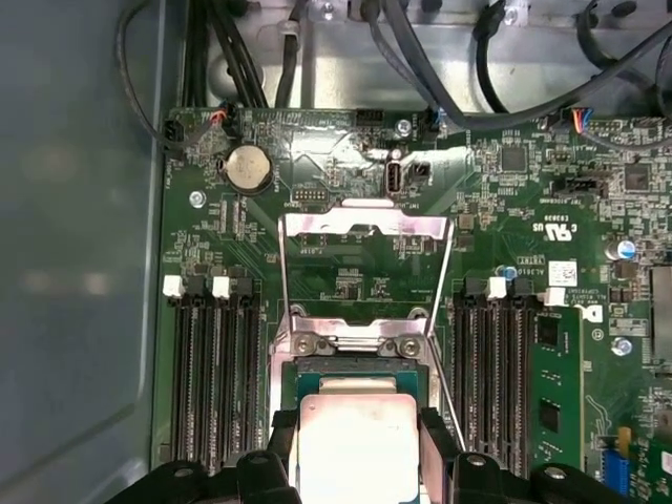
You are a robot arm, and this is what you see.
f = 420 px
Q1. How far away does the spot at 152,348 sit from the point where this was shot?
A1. 18.5 centimeters

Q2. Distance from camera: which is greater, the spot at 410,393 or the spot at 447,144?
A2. the spot at 447,144

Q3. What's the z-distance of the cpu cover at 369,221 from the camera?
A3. 14.4 centimeters

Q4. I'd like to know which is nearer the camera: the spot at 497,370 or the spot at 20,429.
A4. the spot at 20,429

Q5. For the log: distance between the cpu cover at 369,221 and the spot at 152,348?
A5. 11.4 centimeters

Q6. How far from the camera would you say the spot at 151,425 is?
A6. 18.4 centimeters

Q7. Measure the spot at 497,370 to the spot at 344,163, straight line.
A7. 11.5 centimeters

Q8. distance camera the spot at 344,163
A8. 19.3 centimeters

